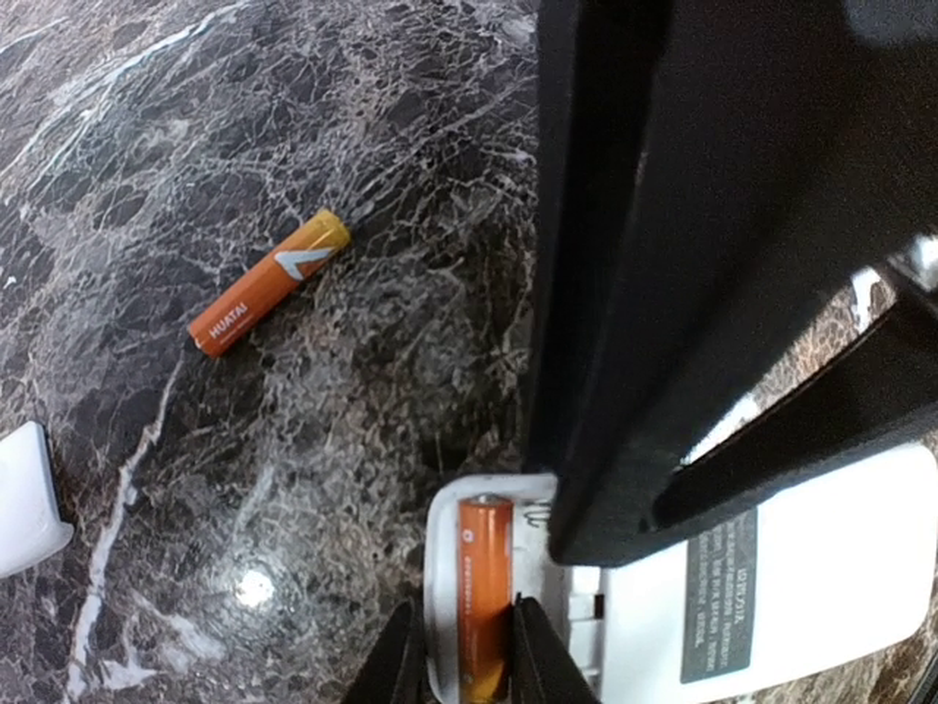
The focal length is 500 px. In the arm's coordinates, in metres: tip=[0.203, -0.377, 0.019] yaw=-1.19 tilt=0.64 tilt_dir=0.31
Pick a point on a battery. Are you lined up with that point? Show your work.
Battery: at (301, 255)
Spot straight below the gripper: (468, 620)
Offset right in the picture ~ -0.036 m
Offset up in the picture ~ 0.078 m
Picture right, in the arm's axes = (cos(yaw), sin(yaw)) = (cos(-1.19), sin(-1.19)) = (0.372, -0.928)
Picture up, in the arm's axes = (-sin(yaw), cos(yaw)) = (0.928, 0.372)
Move = offset right * picture right + offset up * picture up = -0.036 * (0.372, -0.928) + 0.078 * (0.928, 0.372) = (0.059, 0.062) m
Target = tip + move = (0.203, -0.377) + (0.059, 0.062) = (0.262, -0.315) m
Distance to move = sqrt(0.059**2 + 0.062**2) = 0.086 m
Lined up (within 0.02 m)? 0.086 >= 0.02, so no
